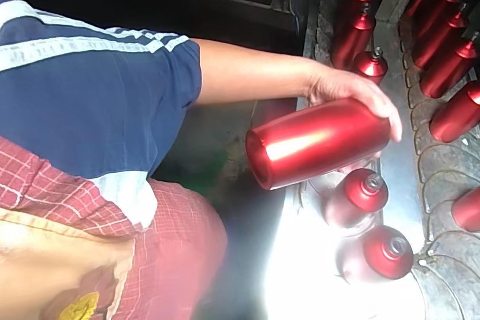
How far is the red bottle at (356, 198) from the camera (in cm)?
58.8
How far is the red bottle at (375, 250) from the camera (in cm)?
53.4
